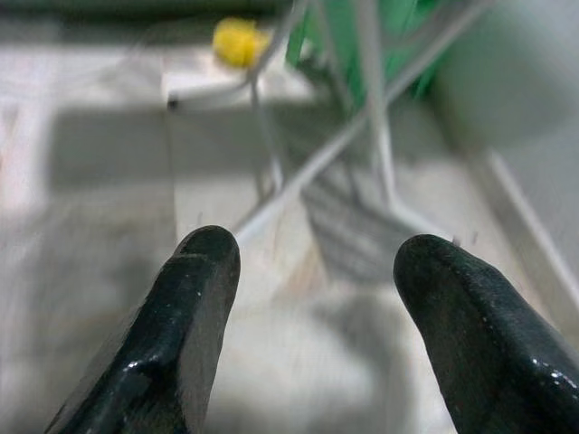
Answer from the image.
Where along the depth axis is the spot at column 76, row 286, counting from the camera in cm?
75.6
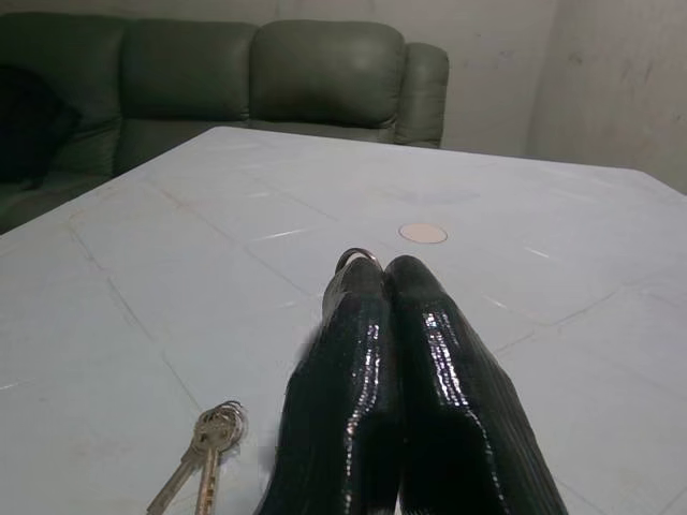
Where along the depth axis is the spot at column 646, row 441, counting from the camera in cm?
21.9
